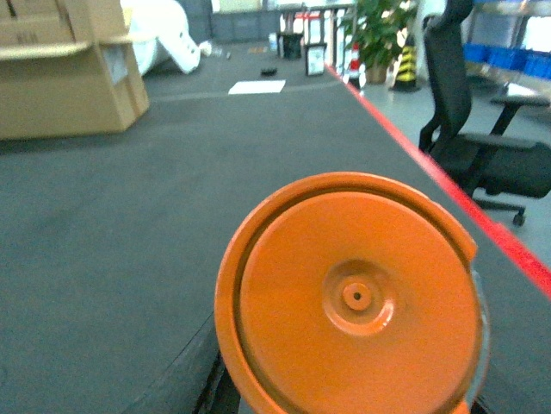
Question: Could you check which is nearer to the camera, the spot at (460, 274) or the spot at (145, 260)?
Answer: spot at (460, 274)

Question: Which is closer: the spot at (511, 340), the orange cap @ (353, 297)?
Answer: orange cap @ (353, 297)

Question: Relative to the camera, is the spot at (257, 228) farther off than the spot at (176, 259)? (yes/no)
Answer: no

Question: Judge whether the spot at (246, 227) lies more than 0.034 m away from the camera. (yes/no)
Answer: yes

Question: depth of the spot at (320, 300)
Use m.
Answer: 0.066

